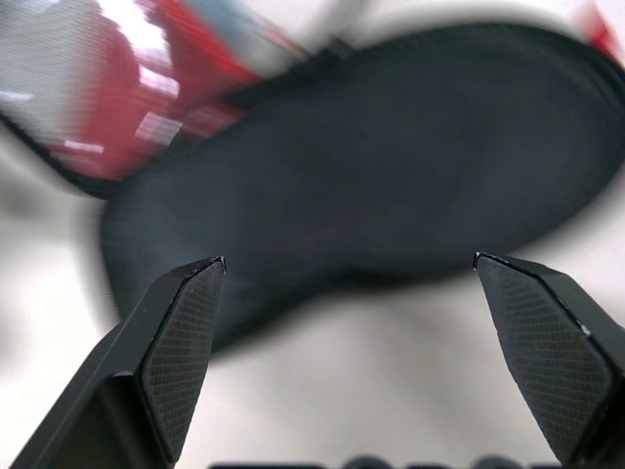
What's the camera's distance to the spot at pixel <149, 451> (centimetres)? Use a full sentence. The scene depth at the spot at pixel <149, 451> is 6.5 cm.
Say how far the spot at pixel <482, 271> is from the spot at pixel <199, 333>. Measure in centimetres. Use a full sentence. The Euclidean distance from the spot at pixel <482, 271> to the spot at pixel <199, 333> measures 7.3 cm.
In this picture, how far from the camera is the spot at pixel <482, 271> (centimetres)? Use a full sentence. The photo places the spot at pixel <482, 271> at a depth of 10.1 cm.
Please report the distance between the lens and the spot at pixel <512, 365>. Measure in centimetres. Use a full sentence. Looking through the camera, the spot at pixel <512, 365> is about 8.7 cm away.
